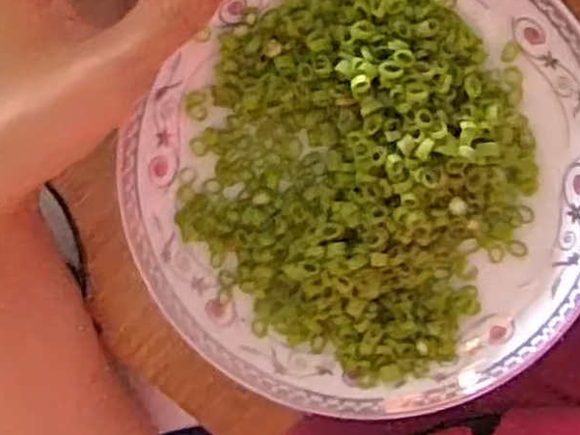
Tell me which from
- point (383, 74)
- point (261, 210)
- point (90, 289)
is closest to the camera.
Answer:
point (383, 74)

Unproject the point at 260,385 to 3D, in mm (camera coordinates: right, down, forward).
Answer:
(-10, 62, 290)

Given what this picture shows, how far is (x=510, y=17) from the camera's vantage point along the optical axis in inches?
10.23

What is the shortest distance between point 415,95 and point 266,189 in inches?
2.61

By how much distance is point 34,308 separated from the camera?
286mm

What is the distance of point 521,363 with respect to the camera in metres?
0.275

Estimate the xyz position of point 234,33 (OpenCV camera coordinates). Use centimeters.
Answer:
(-1.9, -6.6, 27.0)

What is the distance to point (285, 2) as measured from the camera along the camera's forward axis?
267 mm

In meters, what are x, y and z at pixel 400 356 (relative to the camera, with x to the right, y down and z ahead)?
(0.043, 0.052, 0.290)

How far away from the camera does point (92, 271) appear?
1.034 feet

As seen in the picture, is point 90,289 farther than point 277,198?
Yes

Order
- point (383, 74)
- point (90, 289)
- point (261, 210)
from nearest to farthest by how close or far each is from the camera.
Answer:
point (383, 74)
point (261, 210)
point (90, 289)

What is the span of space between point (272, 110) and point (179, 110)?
0.112 feet

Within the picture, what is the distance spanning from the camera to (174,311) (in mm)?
286

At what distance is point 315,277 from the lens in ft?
0.919

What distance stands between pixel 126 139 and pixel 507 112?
0.444ft

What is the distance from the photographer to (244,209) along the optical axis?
28.9 cm

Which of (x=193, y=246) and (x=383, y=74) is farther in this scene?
(x=193, y=246)

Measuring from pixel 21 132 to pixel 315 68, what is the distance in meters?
0.098

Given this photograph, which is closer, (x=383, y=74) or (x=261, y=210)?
(x=383, y=74)

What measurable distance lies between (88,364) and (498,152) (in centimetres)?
17.9

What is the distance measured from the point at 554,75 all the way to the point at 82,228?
192 mm

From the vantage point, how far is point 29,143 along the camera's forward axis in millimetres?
238
